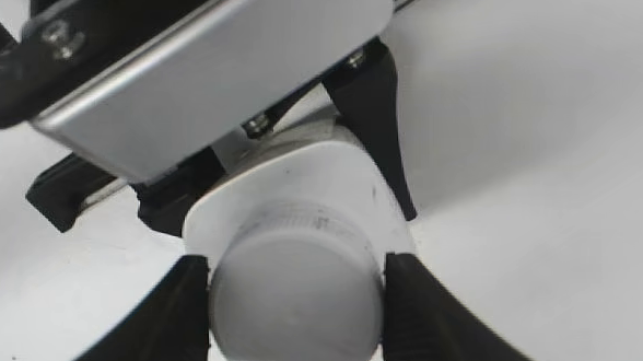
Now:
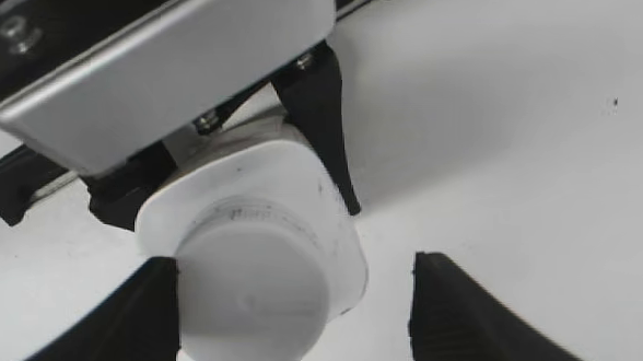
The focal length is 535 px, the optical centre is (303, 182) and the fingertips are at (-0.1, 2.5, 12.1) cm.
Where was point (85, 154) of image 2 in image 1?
[133, 161]
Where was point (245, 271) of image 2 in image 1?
[293, 281]
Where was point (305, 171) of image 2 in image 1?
[357, 173]
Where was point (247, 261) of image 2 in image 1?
[295, 271]
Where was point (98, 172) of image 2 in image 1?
[148, 178]
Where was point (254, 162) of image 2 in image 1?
[303, 164]
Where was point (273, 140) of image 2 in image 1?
[323, 141]
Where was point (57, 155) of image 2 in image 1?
[104, 162]
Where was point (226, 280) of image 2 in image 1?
[273, 291]
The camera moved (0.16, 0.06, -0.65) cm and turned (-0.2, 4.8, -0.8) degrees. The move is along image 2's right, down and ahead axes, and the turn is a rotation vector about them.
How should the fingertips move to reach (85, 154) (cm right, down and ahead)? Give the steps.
In image 1: (133, 161)
Lens distortion: small
Without the rotation = (133, 161) rotated by (0.2, -4.8, 0.8) degrees = (82, 156)
Disparity in x = 82 - 85 = -3 px, too small to triangulate
Depth ≈ 10.5 cm
Right of the camera = (x - centre x) * depth / focal length = (85 - 303) * 10.5 / 535 = -4.3 cm
Down from the camera = (y - centre y) * depth / focal length = (154 - 182) * 10.5 / 535 = -0.5 cm
From the fingertips = (right, down, depth) - fingertips = (-4.3, -0.5, 10.5) - (-0.1, 2.5, 12.1) = (-4.2, -3.0, -1.6) cm
Would closing now pinch that exact spot? no
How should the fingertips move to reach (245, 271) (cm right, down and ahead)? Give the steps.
In image 1: (293, 281)
Lens distortion: small
Without the rotation = (293, 281) rotated by (0.2, -4.8, 0.8) degrees = (247, 279)
Disparity in y = 279 - 271 = 8 px, too small to triangulate
Depth ≈ 12.0 cm
Right of the camera = (x - centre x) * depth / focal length = (245 - 303) * 12.0 / 535 = -1.3 cm
Down from the camera = (y - centre y) * depth / focal length = (271 - 182) * 12.0 / 535 = 2.0 cm
From the fingertips = (right, down, depth) - fingertips = (-1.3, 2.0, 12.0) - (-0.1, 2.5, 12.1) = (-1.2, -0.5, -0.1) cm
Would closing now pinch that exact spot? yes
